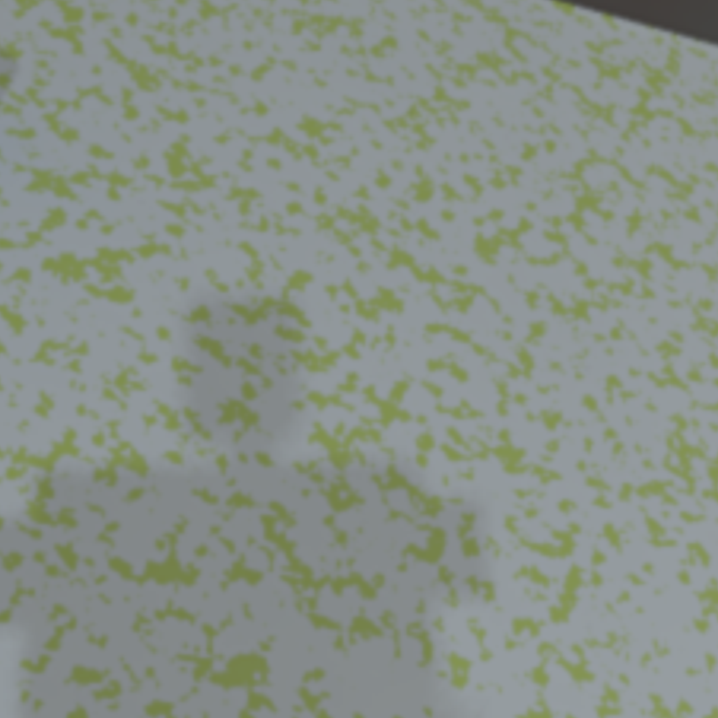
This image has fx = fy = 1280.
**Question:** Camera distance of point (627, 246)? Tell me briefly.
**Answer:** It's roughly 24.8 inches from the lens.

**Question:** Identify whichever of point (11, 166) and point (652, 46) lies farther from the camera. Tell me briefly.
**Answer:** That's point (652, 46).

**Question:** Give the depth of point (624, 115) relative to the camera. Tell me briefly.
**Answer:** 27.5 inches or so.

**Question:** Looking at this photo, what's the depth of point (160, 96)? Tell me briefly.
**Answer:** I'd estimate 22.7 inches.

**Question:** From this vantage point, how far off is point (405, 319)? Tell me briefly.
**Answer:** Close to 21.5 inches.

